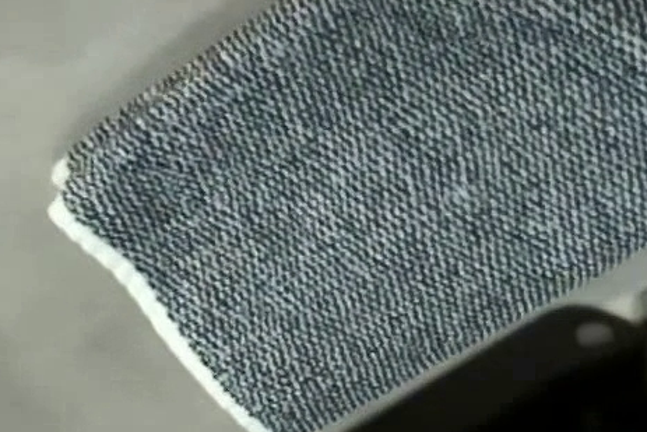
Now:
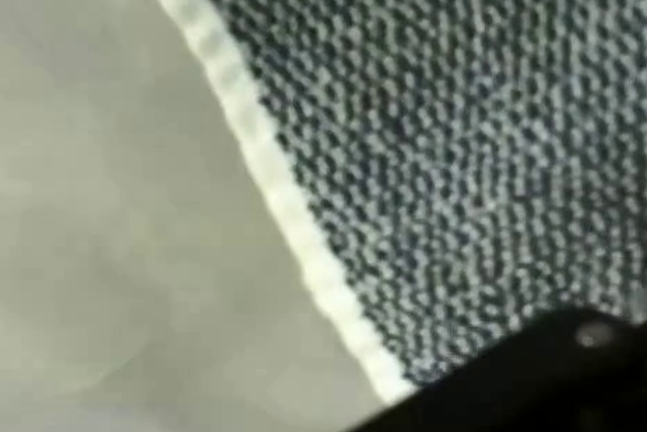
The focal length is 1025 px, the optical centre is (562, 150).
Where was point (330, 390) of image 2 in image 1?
[84, 358]
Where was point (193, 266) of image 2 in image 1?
[0, 293]
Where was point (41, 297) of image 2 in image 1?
out of view
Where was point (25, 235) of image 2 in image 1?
out of view
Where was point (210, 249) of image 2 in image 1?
[9, 284]
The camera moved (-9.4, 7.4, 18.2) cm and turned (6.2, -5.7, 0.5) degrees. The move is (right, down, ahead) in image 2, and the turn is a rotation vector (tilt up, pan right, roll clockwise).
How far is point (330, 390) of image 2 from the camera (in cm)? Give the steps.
Same point in image 1: (84, 358)
Lens distortion: small
With the camera's turn undone = (84, 358) rotated by (-6.2, 5.7, -0.5) degrees = (194, 469)
Shift in x = 194 - 330 = -136 px
Pixels from centre = 194 - 562 = -368 px
Depth = (focal length * move right - pixels from centre * move ahead) / shift = (1025 * (-9.4) - (-368) * 18.2) / (-136) = (-9635 - (-6697.6)) / (-136) = -2937.4 / (-136) = 21.6 cm
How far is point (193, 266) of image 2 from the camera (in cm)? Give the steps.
Same point in image 1: (0, 293)
Lens distortion: small
With the camera's turn undone = (0, 293) rotated by (-6.2, 5.7, -0.5) degrees = (118, 403)
Shift in y = 403 - 266 = 137 px
Pixels from centre = 403 - 150 = 253 px
Depth = (focal length * move down - pixels from centre * move ahead) / shift = (1025 * 7.4 - 253 * 18.2) / 137 = (7585 - 4604.6) / 137 = 2980.4 / 137 = 21.8 cm
